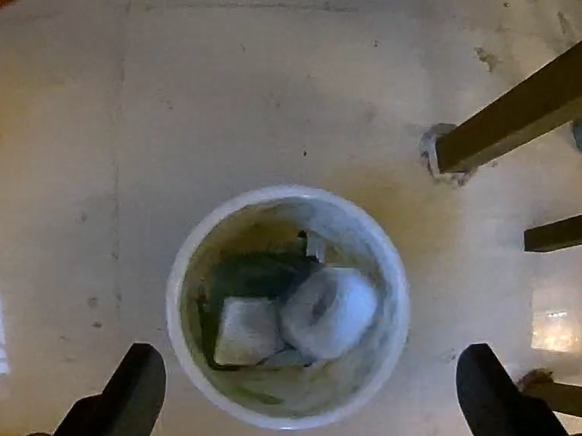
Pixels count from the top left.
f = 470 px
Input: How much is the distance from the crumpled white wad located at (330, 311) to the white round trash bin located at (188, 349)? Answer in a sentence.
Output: Going straight from the crumpled white wad to the white round trash bin covers 112 millimeters.
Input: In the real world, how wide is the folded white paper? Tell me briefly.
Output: The width of the folded white paper is 49 millimeters.
